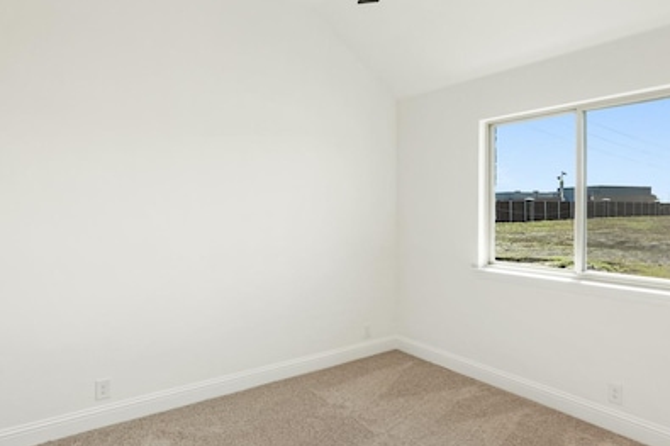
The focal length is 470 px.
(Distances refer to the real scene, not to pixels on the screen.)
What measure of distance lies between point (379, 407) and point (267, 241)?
153 centimetres

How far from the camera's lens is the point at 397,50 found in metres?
3.97

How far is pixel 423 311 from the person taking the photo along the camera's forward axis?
14.3 ft

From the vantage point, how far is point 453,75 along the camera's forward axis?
3.88 metres

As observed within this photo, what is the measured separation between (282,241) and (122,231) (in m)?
1.19

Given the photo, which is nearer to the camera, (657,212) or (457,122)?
(657,212)

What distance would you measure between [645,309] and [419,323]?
2.04m

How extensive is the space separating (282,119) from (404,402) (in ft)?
7.89

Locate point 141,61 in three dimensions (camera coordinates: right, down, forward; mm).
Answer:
(-1290, -1089, 3265)

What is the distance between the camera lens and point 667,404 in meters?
2.63

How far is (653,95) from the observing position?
9.10 ft

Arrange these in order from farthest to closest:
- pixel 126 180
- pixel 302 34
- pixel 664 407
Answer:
pixel 302 34 → pixel 126 180 → pixel 664 407

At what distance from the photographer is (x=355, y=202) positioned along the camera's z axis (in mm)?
4362

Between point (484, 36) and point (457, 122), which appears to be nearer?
point (484, 36)

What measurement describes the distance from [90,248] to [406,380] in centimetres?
252

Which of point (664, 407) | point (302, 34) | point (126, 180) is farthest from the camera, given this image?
point (302, 34)

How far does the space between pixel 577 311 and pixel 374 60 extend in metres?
2.72

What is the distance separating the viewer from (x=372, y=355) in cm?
446

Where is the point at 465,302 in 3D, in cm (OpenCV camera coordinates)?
(112, 68, 394)

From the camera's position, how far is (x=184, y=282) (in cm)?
349

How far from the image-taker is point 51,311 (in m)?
3.04

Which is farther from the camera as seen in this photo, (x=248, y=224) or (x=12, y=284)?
(x=248, y=224)

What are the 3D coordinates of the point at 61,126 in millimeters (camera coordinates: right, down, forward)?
(-1661, -596, 3023)
